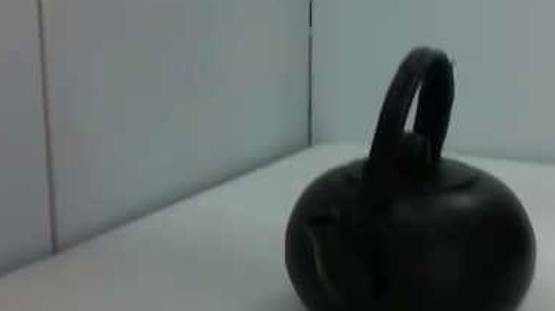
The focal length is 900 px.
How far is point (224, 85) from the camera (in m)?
0.809
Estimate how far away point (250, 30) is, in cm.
83.8
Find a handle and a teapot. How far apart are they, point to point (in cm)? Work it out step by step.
Handle: pixel (425, 71), depth: about 45.6 cm
Teapot: pixel (411, 245), depth: about 43.7 cm
Gap in the image plane: about 8.6 cm
Depth gap = 45.6 - 43.7 = 1.9 cm
Straight-line distance = sqrt(gap in the image plane^2 + depth gap^2) = sqrt(8.6^2 + 1.9^2) = 8.8 cm
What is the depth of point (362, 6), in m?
0.919
